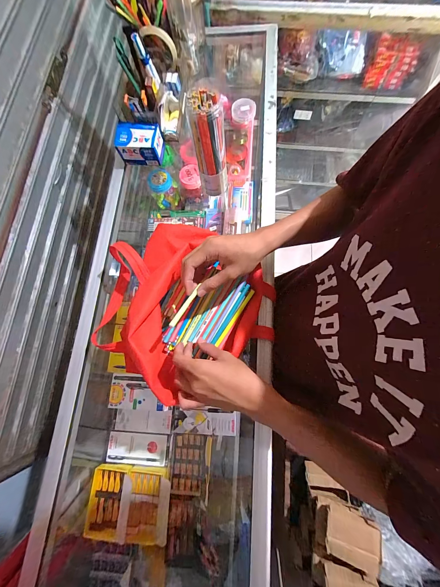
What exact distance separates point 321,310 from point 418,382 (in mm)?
144

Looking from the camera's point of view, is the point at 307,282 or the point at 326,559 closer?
the point at 307,282

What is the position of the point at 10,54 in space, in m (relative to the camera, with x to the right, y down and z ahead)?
(-0.548, -0.626, 0.611)

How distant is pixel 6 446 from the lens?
26.46 inches

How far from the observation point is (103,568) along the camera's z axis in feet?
1.695

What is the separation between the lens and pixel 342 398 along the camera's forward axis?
0.298 m

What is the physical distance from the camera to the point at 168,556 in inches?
20.23

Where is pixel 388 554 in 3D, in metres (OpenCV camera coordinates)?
(0.401, 0.622, 0.555)

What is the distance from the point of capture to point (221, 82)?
80.4 centimetres

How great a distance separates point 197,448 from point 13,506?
0.692 m

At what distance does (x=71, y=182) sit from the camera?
2.855 ft

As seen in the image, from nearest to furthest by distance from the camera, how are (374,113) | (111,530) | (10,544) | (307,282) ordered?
1. (307,282)
2. (111,530)
3. (10,544)
4. (374,113)

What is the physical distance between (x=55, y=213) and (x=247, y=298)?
0.778 m

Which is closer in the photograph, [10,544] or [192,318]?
[192,318]

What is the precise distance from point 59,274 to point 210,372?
30.49 inches

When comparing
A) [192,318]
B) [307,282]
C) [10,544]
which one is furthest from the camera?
[10,544]

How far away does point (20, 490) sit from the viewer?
2.546 feet

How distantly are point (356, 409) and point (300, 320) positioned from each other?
13.7 cm

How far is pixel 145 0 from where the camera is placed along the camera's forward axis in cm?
50.9

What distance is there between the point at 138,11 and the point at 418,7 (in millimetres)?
719

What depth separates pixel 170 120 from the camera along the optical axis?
0.543 meters

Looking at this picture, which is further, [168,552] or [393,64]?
[393,64]

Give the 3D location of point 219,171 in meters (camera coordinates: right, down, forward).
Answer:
(-0.001, -0.235, 0.449)
